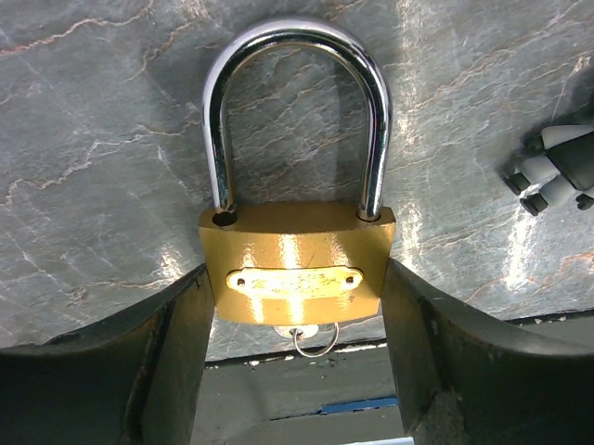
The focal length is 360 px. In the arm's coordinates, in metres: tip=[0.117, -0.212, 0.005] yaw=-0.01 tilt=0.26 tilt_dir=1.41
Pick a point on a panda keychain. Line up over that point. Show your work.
Panda keychain: at (566, 162)
Where the gripper would land: (298, 269)
Error right in the picture ≈ 0.081 m
Error up in the picture ≈ 0.053 m
Picture right, in the arm's axes = (cos(yaw), sin(yaw)) = (cos(-0.01), sin(-0.01)) = (1.000, -0.010)
Picture up, in the arm's axes = (-sin(yaw), cos(yaw)) = (0.010, 1.000)
Move = error right · picture right + error up · picture up = 0.081 · (1.000, -0.010) + 0.053 · (0.010, 1.000) = (0.082, 0.052) m
Target = tip + move = (0.117, -0.212) + (0.082, 0.052) = (0.199, -0.160) m
Length of the move = √(0.082² + 0.052²) = 0.097 m
Already lined up (within 0.02 m)? 0.097 ≥ 0.02, so no
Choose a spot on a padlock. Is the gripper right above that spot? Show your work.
Padlock: at (290, 263)
Where the gripper would land: (298, 269)
Error right in the picture ≈ -0.003 m
Error up in the picture ≈ 0.020 m
Picture right, in the arm's axes = (cos(yaw), sin(yaw)) = (cos(-0.01), sin(-0.01)) = (1.000, -0.010)
Picture up, in the arm's axes = (-sin(yaw), cos(yaw)) = (0.010, 1.000)
Move = error right · picture right + error up · picture up = -0.003 · (1.000, -0.010) + 0.020 · (0.010, 1.000) = (-0.003, 0.020) m
Target = tip + move = (0.117, -0.212) + (-0.003, 0.020) = (0.114, -0.192) m
Length of the move = √((-0.003)² + 0.020²) = 0.02022 m
Lined up (within 0.02 m)? 0.02022 ≥ 0.02, so no
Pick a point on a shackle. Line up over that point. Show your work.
Shackle: at (295, 31)
Where the gripper would land: (298, 269)
Error right in the picture ≈ 0.000 m
Error up in the picture ≈ 0.089 m
Picture right, in the arm's axes = (cos(yaw), sin(yaw)) = (cos(-0.01), sin(-0.01)) = (1.000, -0.010)
Picture up, in the arm's axes = (-sin(yaw), cos(yaw)) = (0.010, 1.000)
Move = error right · picture right + error up · picture up = 0.000 · (1.000, -0.010) + 0.089 · (0.010, 1.000) = (0.001, 0.089) m
Target = tip + move = (0.117, -0.212) + (0.001, 0.089) = (0.118, -0.123) m
Length of the move = √(0.001² + 0.089²) = 0.089 m
Already lined up (within 0.02 m)? 0.089 ≥ 0.02, so no
